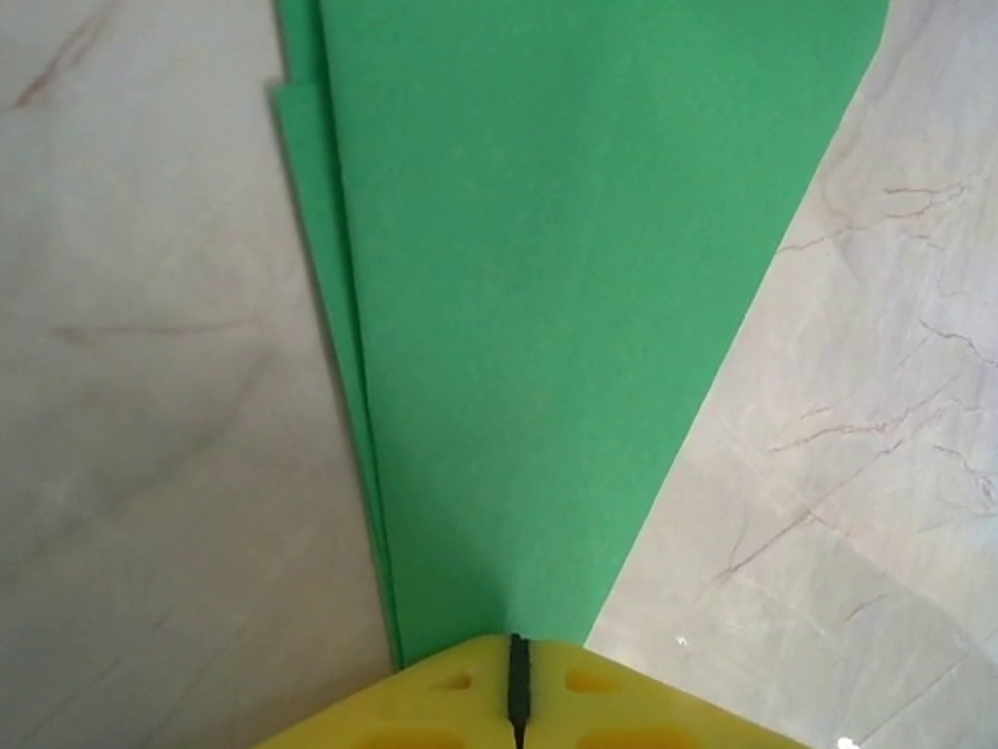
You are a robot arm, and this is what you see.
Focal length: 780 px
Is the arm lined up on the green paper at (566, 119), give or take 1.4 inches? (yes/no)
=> No
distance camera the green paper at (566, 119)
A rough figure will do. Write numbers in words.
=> Three inches
